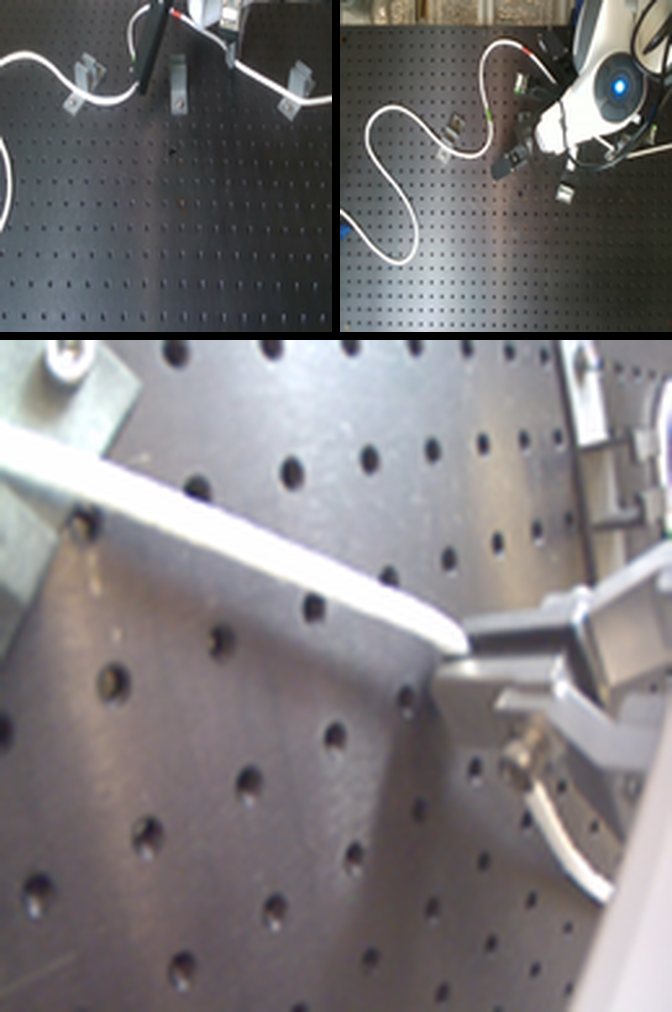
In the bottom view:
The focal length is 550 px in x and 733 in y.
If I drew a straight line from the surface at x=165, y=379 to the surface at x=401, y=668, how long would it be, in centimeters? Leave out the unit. 8.2
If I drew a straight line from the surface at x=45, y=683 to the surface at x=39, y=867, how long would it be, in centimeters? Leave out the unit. 2.7
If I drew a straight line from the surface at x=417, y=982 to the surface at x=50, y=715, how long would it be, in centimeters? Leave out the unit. 11.7
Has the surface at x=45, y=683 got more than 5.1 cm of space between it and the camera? Yes.
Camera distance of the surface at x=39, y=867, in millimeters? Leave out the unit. 94
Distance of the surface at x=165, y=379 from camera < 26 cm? Yes.
